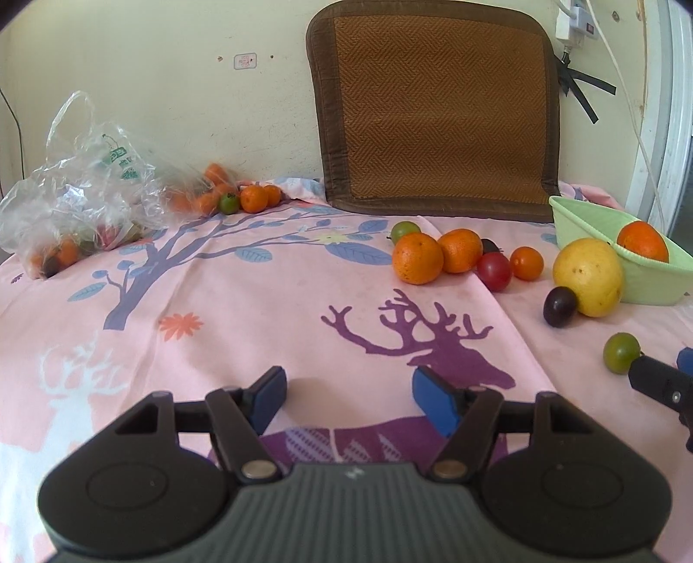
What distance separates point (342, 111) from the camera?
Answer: Approx. 39 centimetres.
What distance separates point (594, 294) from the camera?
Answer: Approx. 18 centimetres.
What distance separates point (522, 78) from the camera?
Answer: Approx. 35 centimetres.
